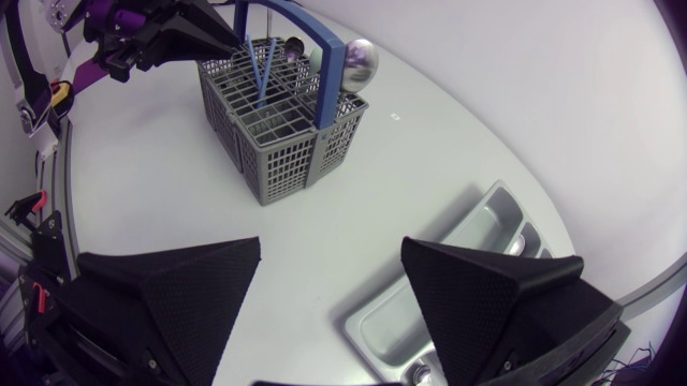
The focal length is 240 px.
camera range to point (201, 135): 35.3 cm
less depth (point (167, 114) vs point (227, 76)): point (227, 76)
point (297, 117)/point (381, 40) farther from lens: point (381, 40)
point (224, 224) z distance from camera: 28.4 cm
